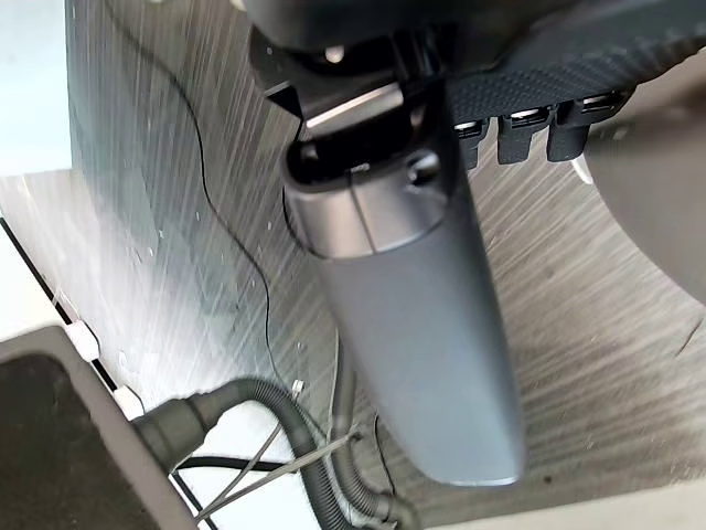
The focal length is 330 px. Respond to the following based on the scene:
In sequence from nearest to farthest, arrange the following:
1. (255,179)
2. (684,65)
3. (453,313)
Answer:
(453,313), (684,65), (255,179)

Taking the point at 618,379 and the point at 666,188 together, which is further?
the point at 618,379

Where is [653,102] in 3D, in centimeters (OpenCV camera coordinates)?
(10.8, -6.1, 12.1)

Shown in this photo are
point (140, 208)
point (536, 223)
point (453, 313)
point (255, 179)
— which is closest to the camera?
point (453, 313)

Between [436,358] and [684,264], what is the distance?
0.432 feet

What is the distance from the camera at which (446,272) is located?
5.4 cm

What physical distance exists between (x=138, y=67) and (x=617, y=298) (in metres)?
1.12

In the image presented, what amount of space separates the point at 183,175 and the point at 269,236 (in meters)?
0.31

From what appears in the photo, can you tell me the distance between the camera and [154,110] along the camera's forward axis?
33.07 inches

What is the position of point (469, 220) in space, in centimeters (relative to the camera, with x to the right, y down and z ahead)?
(1.8, -0.8, 5.5)

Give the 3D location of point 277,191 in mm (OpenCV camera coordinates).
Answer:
(-179, -169, 726)

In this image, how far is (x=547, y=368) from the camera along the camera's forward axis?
0.60 metres

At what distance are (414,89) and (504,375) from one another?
57mm

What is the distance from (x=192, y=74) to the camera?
72.7 cm

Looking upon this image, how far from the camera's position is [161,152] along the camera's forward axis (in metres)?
0.88

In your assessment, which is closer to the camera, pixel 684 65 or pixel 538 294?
pixel 684 65

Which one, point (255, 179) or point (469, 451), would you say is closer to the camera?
point (469, 451)

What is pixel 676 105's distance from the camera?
116 mm

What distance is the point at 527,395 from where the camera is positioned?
64.6cm

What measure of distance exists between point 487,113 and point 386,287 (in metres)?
0.05

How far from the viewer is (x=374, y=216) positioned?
0.155 ft

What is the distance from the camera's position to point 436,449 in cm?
7.5

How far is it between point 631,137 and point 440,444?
0.451 ft
